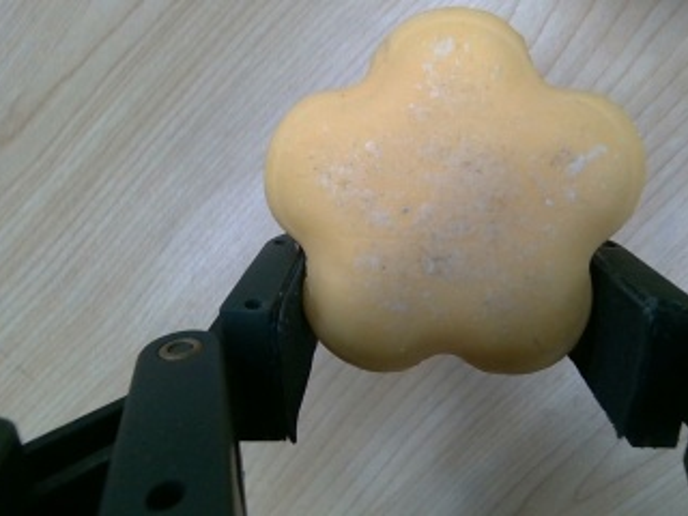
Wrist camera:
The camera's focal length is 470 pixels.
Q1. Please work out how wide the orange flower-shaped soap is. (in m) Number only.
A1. 0.053

